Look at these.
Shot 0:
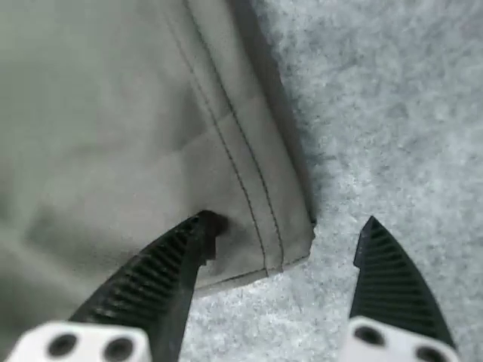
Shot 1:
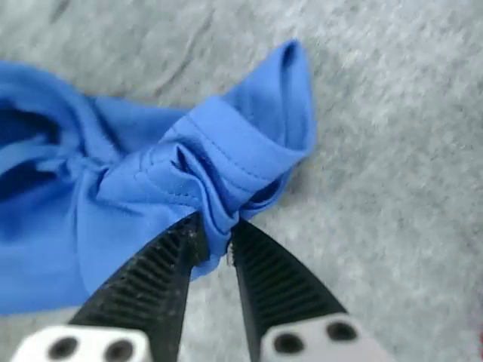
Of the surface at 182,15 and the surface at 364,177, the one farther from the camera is the surface at 364,177.
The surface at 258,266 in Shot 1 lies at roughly 10.4 centimetres from the camera.
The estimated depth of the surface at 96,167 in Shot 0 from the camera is 13.9 centimetres.
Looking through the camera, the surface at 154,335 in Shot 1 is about 7.9 centimetres away.
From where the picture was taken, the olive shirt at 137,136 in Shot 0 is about 13.2 centimetres away.
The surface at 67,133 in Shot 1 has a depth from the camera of 14.2 centimetres.
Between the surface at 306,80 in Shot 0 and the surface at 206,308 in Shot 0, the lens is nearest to the surface at 306,80 in Shot 0.
